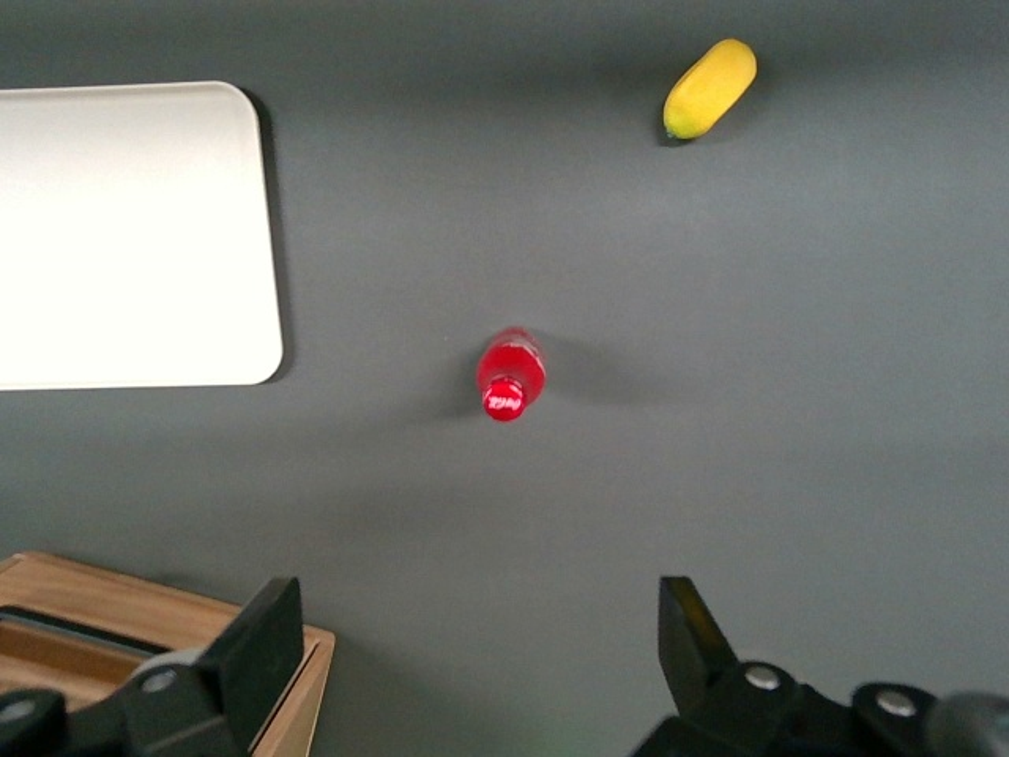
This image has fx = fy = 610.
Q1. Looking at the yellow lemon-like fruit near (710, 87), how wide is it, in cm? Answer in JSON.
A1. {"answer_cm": 4.6}

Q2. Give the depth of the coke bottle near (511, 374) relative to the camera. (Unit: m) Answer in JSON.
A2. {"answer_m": 0.400}

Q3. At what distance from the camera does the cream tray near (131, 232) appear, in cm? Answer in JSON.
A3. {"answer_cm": 54.9}

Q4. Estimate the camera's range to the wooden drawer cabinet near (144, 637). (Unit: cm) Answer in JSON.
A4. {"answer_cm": 54.6}

